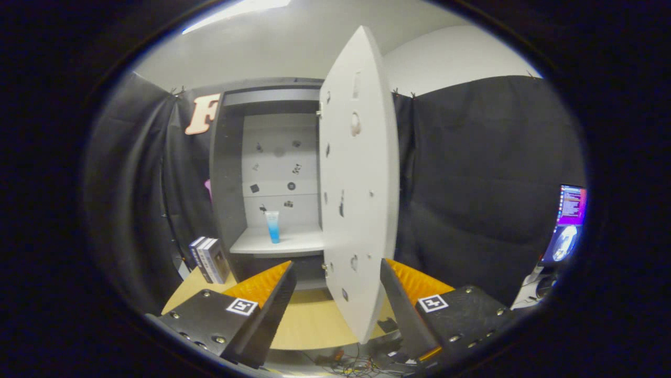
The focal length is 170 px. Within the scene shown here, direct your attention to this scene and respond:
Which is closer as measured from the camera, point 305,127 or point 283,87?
point 283,87

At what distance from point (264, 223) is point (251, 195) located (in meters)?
0.162

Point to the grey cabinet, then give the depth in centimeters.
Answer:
(230,173), 55.9 centimeters

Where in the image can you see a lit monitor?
[569,220]

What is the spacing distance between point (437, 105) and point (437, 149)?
39.3 centimetres

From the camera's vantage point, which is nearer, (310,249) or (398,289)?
(398,289)

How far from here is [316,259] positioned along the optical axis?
0.745 m

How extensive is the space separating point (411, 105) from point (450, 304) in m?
1.497

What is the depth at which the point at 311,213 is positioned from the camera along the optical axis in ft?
2.659

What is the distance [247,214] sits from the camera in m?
0.721

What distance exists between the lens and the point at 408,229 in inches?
51.01

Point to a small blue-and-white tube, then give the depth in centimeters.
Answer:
(272, 227), 53.4 centimeters

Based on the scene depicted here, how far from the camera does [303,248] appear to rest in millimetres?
524

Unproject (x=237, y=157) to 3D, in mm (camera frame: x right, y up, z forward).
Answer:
(-437, 188, 631)

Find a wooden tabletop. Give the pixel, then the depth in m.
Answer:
(309, 320), 0.478 m

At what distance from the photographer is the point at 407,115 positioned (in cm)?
112.7

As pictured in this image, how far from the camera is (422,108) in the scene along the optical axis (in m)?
1.060

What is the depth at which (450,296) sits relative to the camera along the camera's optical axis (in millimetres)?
68

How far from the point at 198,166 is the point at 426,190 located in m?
1.507

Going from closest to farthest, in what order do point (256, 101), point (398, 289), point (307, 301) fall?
point (398, 289)
point (256, 101)
point (307, 301)

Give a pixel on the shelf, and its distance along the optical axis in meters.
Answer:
(293, 242), 0.565 meters

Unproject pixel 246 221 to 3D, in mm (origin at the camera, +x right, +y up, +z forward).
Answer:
(-439, -137, 722)
